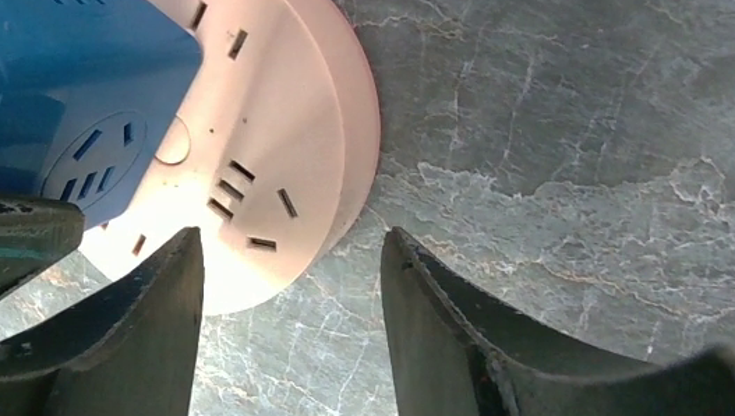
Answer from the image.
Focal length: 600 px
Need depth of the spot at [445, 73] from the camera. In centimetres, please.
Around 15.8 centimetres.
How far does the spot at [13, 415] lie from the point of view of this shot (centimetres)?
Around 4.8 centimetres.
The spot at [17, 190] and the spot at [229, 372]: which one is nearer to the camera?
The spot at [17, 190].
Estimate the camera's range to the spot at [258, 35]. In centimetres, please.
Around 13.7 centimetres.
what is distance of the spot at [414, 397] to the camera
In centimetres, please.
Around 10.9 centimetres.
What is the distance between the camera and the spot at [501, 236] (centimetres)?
Around 16.7 centimetres.
